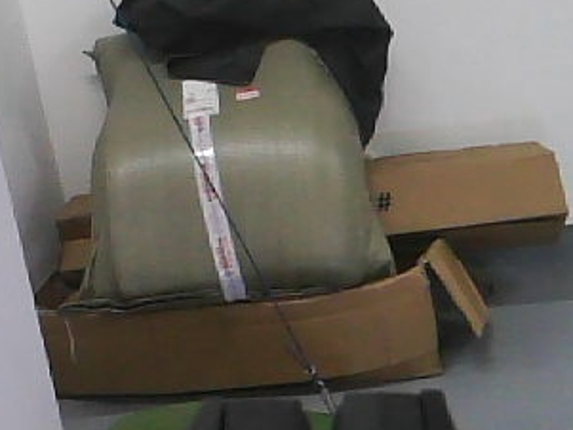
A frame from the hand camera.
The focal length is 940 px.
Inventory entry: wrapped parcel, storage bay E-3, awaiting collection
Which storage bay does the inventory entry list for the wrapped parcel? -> Bay E-3
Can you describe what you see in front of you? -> A bulky olive woven package with a strip of printed tape down its front sits among brown cardboard boxes in a corner. Black material is draped over its top, and a thin dark cord runs diagonally across the view. The walls are pale and the floor is grey.
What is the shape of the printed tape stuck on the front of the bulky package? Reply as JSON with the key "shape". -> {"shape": "long narrow strip"}
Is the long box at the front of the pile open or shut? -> Open
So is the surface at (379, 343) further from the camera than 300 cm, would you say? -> No.
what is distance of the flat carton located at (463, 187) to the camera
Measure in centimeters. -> 219 cm.
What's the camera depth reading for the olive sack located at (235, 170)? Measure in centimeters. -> 193 cm.
